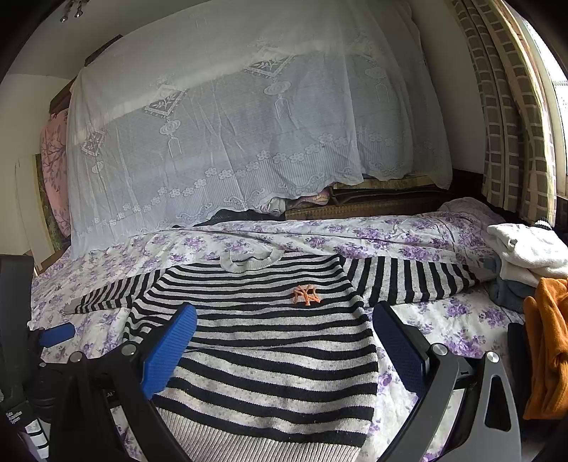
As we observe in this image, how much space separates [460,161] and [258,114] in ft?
2.704

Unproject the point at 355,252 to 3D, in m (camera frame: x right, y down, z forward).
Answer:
(0.148, 0.023, 0.450)

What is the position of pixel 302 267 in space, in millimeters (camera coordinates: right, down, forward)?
(34, 52, 439)

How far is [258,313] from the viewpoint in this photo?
309 mm

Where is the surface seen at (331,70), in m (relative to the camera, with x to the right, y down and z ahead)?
(0.163, -0.615, 0.595)

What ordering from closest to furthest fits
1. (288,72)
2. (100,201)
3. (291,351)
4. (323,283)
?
(291,351) → (323,283) → (288,72) → (100,201)

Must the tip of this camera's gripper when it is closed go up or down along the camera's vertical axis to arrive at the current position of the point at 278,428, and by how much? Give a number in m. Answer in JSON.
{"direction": "down", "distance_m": 0.129}

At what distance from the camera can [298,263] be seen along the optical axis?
1.471 ft

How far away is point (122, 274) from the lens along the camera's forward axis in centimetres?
47.5

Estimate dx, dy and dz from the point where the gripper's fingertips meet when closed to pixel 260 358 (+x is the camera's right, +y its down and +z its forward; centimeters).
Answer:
(-2.9, 9.1, 8.4)

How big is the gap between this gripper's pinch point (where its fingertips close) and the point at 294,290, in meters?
0.235

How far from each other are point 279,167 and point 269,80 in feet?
1.135

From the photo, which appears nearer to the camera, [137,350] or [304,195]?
[137,350]

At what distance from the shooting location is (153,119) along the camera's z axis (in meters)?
0.670

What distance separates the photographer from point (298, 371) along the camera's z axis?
0.656ft

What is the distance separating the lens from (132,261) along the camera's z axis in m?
0.563

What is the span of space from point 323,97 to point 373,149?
0.253 m

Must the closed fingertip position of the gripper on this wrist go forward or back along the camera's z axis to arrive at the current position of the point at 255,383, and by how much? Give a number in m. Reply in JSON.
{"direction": "forward", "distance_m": 0.058}

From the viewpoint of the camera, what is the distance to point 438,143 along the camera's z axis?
2.130 feet

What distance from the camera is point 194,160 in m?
0.751

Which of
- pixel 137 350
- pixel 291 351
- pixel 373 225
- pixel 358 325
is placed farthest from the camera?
pixel 373 225

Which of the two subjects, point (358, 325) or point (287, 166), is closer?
point (358, 325)

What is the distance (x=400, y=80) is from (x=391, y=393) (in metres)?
0.963

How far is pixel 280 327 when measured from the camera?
0.275 metres

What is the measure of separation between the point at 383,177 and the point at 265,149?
0.434 metres

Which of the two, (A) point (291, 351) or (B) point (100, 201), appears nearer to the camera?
(A) point (291, 351)

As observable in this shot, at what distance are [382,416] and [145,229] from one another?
3.334 feet
